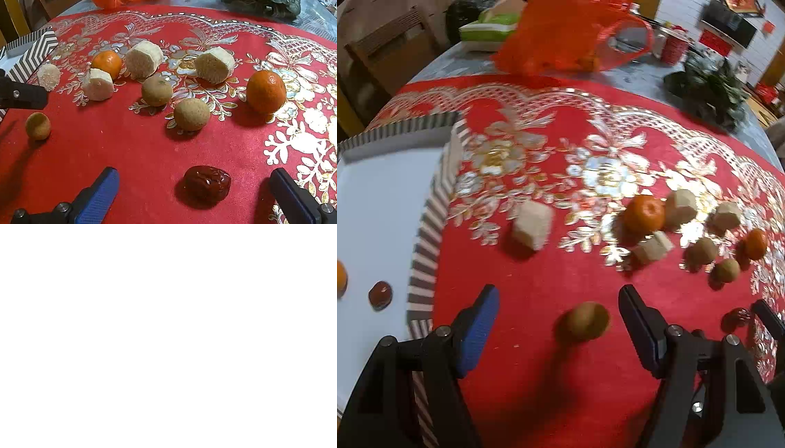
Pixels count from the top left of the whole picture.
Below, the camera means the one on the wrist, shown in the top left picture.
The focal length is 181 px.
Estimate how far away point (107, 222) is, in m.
0.09
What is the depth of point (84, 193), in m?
0.08
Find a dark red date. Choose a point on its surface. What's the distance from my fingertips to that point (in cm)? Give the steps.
Where the fingertips would meet: pixel (196, 166), depth ≈ 12.9 cm
Dark red date: pixel (206, 186), depth ≈ 9.5 cm
Forward = object depth - fingertip depth = 9.5 - 12.9 = -3.4 cm
Right of the fingertips ≈ 0.6 cm
Down from the fingertips ≈ 0.3 cm
Total distance = sqrt(forward^2 + right^2 + down^2) = sqrt((-3.4)^2 + 0.6^2 + 0.3^2) = 3.5 cm
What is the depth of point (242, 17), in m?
0.27
